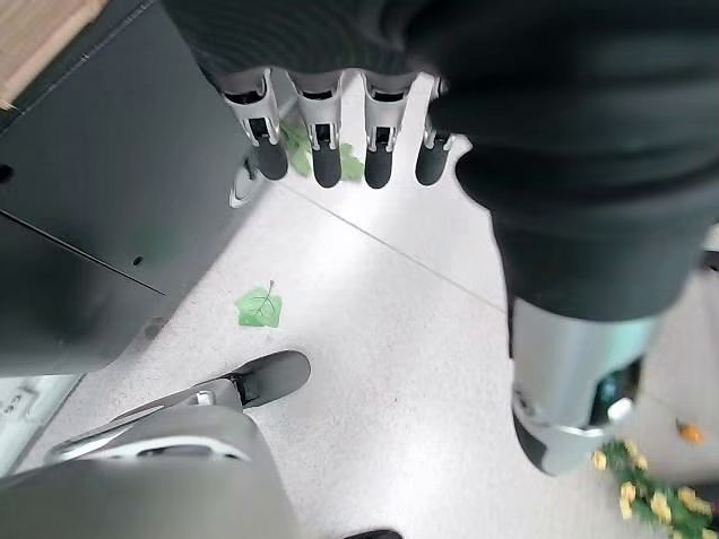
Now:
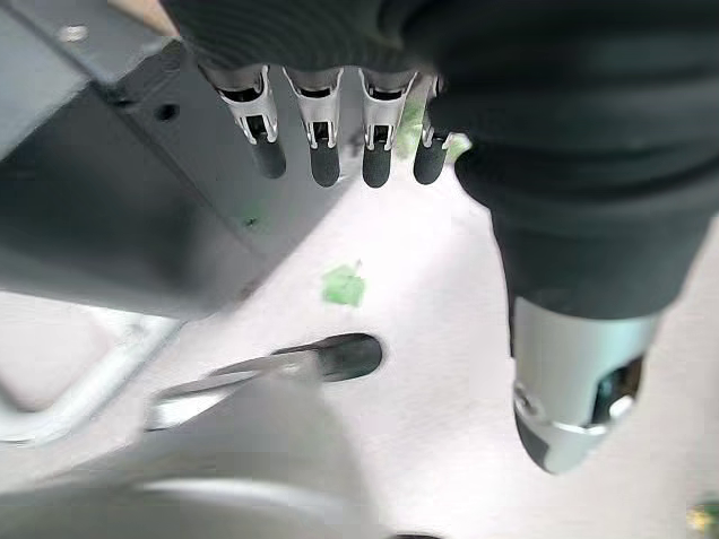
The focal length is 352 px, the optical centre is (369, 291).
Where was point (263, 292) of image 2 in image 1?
[172, 326]
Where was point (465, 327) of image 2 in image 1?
[381, 330]
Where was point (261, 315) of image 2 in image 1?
[173, 352]
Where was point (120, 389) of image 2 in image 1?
[16, 459]
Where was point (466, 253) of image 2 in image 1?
[374, 261]
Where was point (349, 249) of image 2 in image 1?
[260, 270]
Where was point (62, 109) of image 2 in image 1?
out of view
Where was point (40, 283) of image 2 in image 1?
out of view
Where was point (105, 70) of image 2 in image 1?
out of view
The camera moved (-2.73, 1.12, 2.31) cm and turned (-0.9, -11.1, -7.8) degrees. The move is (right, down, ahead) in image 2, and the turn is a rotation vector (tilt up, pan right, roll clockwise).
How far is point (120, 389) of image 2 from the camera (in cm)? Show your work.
Match in image 1: (16, 459)
Lens distortion: small
Without the rotation = (16, 459) rotated by (0.9, 11.1, 7.8) degrees = (118, 390)
Disparity in x = 118 - 120 = -2 px, too small to triangulate
Depth by eye ≈ 57.8 cm
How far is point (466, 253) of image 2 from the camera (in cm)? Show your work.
Match in image 1: (374, 261)
Lens distortion: small
Without the rotation = (374, 261) rotated by (0.9, 11.1, 7.8) degrees = (448, 260)
Disparity in x = 448 - 466 = -18 px
Pixels from centre = 448 - 369 = 79 px
Depth = (focal length * move right - pixels from centre * move ahead) / disparity = (352 * (-2.73) - 79 * 2.31) / (-18) = (-960.96 - 182.49) / (-18) = -1143.45 / (-18) = 63.5 cm
